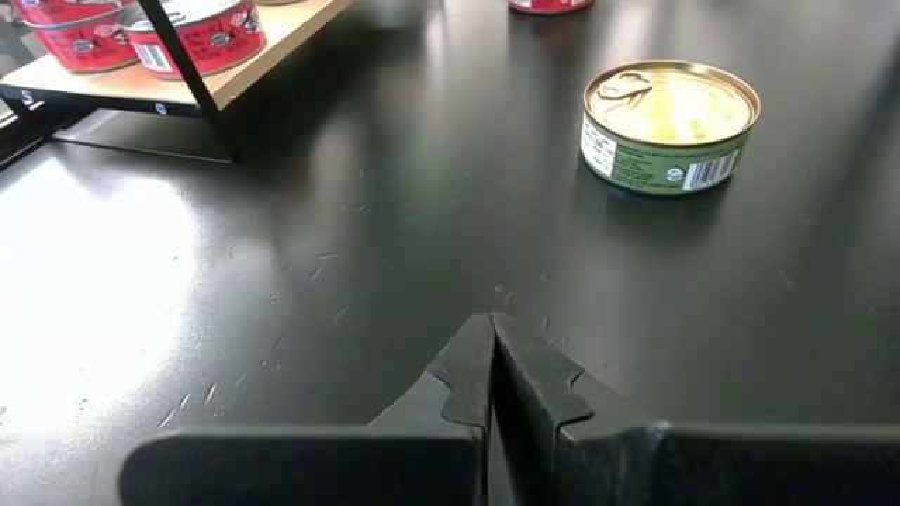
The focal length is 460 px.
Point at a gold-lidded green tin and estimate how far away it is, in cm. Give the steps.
Position in the image: (671, 124)
Edge pixels: (583, 121), (748, 134)
Apparent size = √((748 − 583)² + (134 − 121)²) = 166 px
True size ≈ 7.7 cm
Distance = focal length × true size / apparent size = 460 × 7.7 / 166 = 21.3 cm
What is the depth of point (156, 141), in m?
0.331
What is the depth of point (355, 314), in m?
0.206
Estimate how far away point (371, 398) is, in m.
0.177
